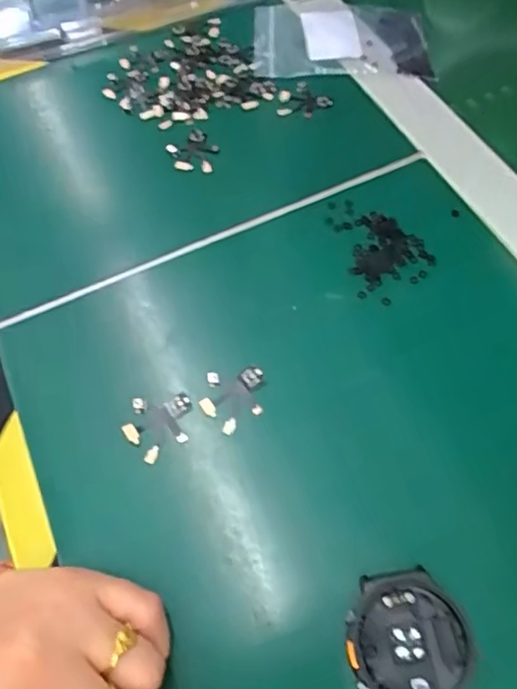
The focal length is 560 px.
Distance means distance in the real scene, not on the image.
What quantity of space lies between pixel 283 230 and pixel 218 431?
0.432ft

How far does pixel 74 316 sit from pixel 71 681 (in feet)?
0.606

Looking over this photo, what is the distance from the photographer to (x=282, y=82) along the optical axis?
0.407m

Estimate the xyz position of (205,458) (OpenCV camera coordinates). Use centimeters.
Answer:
(-2.5, 5.5, 27.0)

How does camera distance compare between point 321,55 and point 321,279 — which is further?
point 321,55

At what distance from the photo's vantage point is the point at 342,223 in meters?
0.340

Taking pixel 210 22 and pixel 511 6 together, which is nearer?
pixel 210 22

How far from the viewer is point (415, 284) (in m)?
0.316

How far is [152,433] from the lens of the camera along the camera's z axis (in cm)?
27.7

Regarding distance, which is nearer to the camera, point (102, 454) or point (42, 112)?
point (102, 454)

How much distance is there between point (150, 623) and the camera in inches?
8.51

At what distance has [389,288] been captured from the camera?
0.315 m

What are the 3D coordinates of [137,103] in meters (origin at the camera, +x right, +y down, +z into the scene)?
(-0.087, -0.173, 0.401)

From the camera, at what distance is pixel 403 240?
330 mm

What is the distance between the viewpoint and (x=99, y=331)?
1.010 feet

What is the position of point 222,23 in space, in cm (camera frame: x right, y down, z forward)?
(-2.9, -25.9, 45.2)

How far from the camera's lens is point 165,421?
0.280 m

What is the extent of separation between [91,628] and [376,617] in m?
0.113

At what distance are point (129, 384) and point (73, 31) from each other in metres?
0.314

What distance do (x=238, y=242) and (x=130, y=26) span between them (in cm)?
24.0

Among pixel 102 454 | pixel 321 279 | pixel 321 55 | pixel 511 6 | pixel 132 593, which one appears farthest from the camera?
pixel 511 6

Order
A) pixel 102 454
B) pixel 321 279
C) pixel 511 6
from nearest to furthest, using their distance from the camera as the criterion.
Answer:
pixel 102 454
pixel 321 279
pixel 511 6

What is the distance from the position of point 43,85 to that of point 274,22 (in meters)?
0.188
